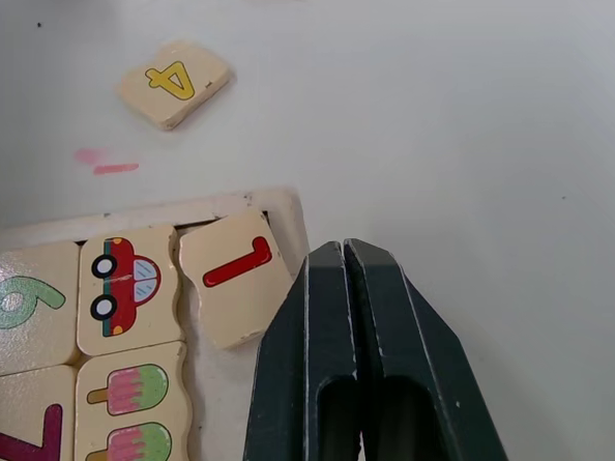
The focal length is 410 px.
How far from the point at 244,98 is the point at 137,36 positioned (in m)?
0.06

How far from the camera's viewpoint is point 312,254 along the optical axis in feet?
0.30

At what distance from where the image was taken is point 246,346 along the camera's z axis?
107 mm

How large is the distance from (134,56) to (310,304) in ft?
0.44

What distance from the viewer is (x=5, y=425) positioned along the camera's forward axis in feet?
0.32

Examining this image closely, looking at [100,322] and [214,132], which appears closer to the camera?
[100,322]

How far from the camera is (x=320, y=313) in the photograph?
0.07m

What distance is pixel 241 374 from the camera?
0.10 meters

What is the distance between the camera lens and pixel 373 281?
0.08 m

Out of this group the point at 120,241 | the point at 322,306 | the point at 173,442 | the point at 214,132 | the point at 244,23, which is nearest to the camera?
the point at 322,306

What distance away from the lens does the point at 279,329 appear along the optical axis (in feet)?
0.22

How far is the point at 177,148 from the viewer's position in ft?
0.45

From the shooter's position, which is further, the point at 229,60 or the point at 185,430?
the point at 229,60

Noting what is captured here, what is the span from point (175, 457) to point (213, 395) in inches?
0.63

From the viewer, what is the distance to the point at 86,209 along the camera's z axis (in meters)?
0.13

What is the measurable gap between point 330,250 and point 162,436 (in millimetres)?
61

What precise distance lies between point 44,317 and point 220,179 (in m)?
0.06

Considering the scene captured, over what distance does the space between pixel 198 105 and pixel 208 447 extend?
10.9 centimetres

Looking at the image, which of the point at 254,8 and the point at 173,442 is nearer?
the point at 173,442

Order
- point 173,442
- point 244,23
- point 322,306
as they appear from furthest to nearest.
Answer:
point 244,23
point 173,442
point 322,306

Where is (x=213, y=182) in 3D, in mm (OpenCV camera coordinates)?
(-31, -15, 131)

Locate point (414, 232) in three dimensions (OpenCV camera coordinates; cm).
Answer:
(3.3, 0.1, 12.6)

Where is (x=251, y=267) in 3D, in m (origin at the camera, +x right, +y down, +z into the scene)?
(-0.016, 0.011, 0.115)
